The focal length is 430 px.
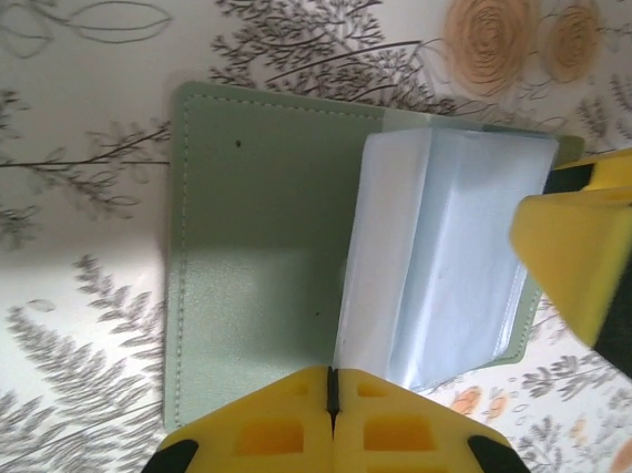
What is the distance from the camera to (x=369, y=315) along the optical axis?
0.139m

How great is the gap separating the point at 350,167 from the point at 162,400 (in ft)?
0.298

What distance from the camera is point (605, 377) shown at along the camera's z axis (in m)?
0.267

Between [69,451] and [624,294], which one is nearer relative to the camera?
[624,294]

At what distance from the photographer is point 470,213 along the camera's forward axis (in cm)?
14.8

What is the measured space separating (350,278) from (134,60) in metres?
0.081

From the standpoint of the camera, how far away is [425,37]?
12.8 cm

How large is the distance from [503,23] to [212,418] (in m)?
0.144

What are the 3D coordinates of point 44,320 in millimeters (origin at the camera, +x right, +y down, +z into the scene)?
(-68, 21, 109)

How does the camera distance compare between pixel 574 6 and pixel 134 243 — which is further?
pixel 574 6

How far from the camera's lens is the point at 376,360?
0.474ft

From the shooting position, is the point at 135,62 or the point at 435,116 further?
the point at 435,116

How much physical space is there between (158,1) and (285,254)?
0.235ft

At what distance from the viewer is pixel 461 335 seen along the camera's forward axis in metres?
0.167

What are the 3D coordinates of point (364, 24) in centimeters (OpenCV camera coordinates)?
(1.3, -5.9, 11.8)

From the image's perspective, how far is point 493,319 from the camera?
17.4 cm

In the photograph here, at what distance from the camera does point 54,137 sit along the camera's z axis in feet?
0.316
